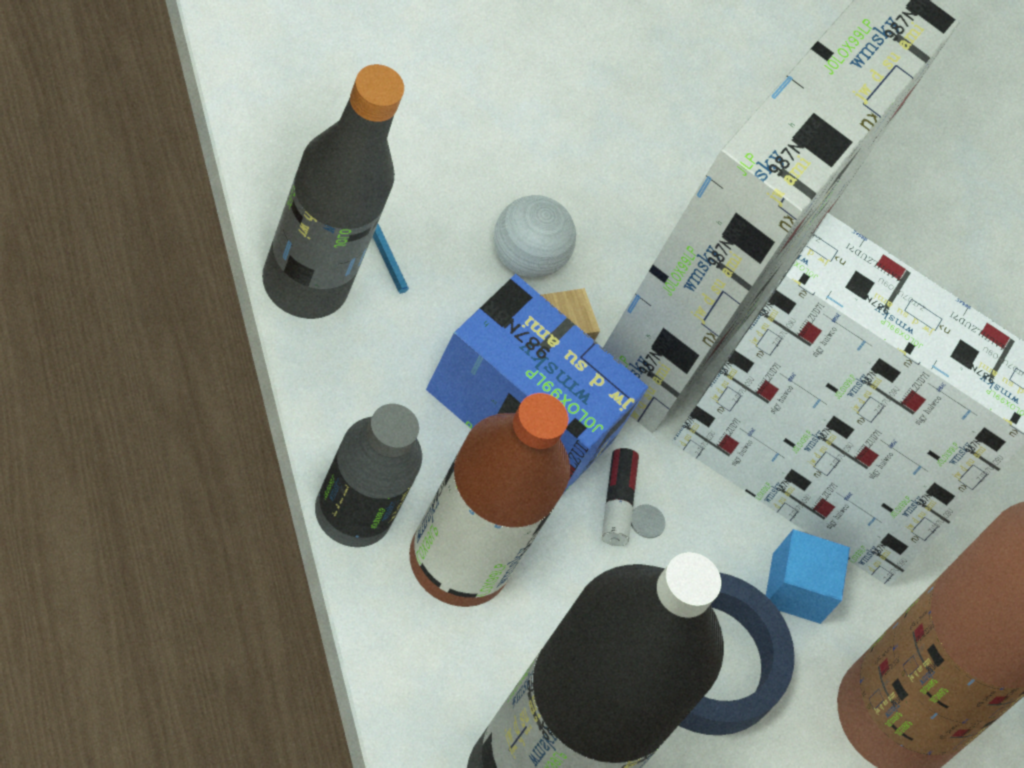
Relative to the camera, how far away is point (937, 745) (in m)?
1.621

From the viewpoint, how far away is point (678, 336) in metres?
1.653

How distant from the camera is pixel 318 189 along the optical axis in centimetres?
159.5

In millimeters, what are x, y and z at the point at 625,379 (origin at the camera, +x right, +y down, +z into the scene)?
(74, -3, 1663)

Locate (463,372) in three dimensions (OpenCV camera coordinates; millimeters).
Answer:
(-32, -7, 1669)

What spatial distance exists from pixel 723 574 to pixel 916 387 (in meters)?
0.197

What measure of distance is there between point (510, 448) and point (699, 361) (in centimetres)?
20.2

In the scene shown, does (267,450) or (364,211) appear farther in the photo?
(267,450)

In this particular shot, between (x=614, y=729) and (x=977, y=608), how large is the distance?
0.241 metres

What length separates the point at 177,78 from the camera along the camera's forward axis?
2734mm

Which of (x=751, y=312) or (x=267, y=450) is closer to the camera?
(x=751, y=312)

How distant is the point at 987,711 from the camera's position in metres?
1.572

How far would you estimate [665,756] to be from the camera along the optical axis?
1.630 metres

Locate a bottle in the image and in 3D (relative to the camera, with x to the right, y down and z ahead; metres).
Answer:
(613, 672), at (0.054, 0.154, 1.372)

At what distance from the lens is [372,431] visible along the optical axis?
5.080 ft

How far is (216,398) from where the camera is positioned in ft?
8.406

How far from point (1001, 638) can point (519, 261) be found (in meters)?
0.440
